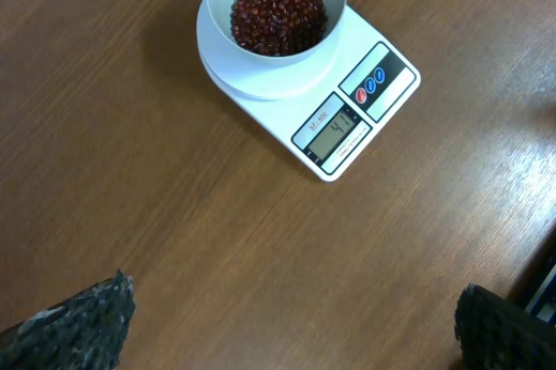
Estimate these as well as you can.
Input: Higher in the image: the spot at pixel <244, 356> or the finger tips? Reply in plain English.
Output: In the image, the finger tips appear higher than the spot at pixel <244, 356>.
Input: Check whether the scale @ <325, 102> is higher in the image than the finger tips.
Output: Yes.
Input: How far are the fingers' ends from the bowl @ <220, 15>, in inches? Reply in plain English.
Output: Distance from the claw tips to the bowl @ <220, 15> is estimated at 11.6 in.
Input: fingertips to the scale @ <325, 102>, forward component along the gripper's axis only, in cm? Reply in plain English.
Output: For the fingertips to be even with the scale @ <325, 102>, the arm must advance 27.9 cm.
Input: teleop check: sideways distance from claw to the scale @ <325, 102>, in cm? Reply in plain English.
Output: The lateral shift required before the jaws line up with the scale @ <325, 102> is 2.5 cm right.
